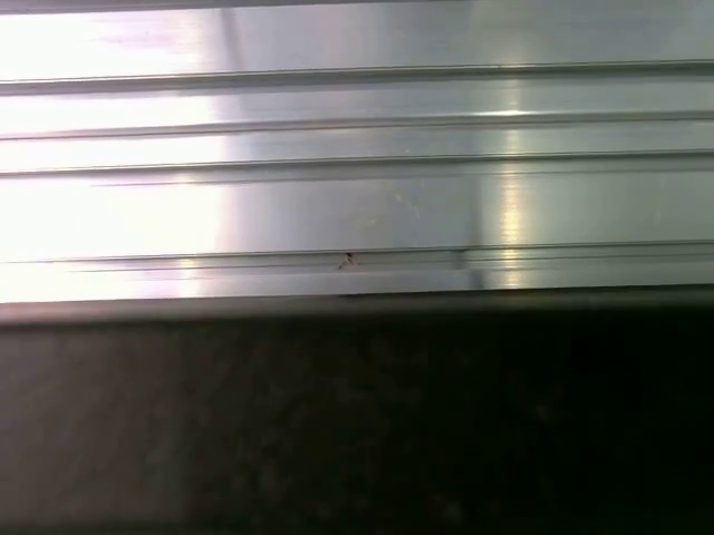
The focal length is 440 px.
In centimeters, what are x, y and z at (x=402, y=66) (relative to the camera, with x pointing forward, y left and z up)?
(19.1, -1.9, 9.0)

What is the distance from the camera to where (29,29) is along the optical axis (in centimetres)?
19.2

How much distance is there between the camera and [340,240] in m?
0.188

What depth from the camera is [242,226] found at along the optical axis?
0.620ft

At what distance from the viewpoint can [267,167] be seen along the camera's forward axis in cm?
18.9

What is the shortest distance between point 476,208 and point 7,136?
207mm

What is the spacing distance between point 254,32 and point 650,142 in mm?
179

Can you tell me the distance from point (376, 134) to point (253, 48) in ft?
0.215

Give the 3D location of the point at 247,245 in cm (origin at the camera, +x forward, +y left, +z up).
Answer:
(18.9, 4.7, 1.1)

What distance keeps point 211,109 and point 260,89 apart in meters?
0.023

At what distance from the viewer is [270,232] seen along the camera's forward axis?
189 millimetres

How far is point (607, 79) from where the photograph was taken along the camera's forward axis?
190 millimetres

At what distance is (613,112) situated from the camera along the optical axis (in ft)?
0.622

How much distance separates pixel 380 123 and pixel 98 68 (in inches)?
4.96

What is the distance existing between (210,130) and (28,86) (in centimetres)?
8.3

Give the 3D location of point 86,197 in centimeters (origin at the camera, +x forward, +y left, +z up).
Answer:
(19.0, 11.8, 3.3)

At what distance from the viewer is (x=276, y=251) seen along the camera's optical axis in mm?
188

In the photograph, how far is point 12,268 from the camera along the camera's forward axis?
0.612 feet
